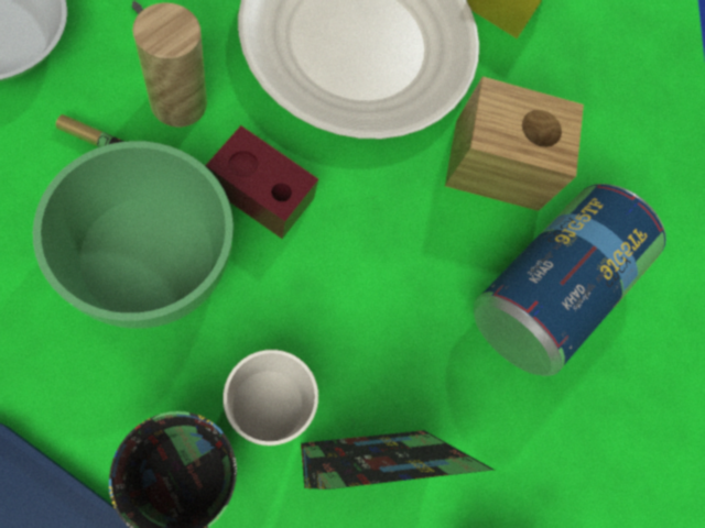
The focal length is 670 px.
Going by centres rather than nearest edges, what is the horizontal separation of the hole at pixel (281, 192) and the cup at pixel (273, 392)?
About 13cm.
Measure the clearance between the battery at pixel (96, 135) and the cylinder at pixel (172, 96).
About 3cm.
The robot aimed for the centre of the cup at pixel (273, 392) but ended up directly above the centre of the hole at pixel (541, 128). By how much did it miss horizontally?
About 24cm.
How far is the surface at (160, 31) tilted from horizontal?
About 0 deg.
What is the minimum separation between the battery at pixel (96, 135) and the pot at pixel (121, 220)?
About 3cm.
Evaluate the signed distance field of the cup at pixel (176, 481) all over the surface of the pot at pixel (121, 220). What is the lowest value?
About 5cm.
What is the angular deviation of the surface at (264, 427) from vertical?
About 90 deg.
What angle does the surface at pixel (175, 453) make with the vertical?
About 90 deg.
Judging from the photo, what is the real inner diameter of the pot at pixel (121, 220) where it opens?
About 10cm.
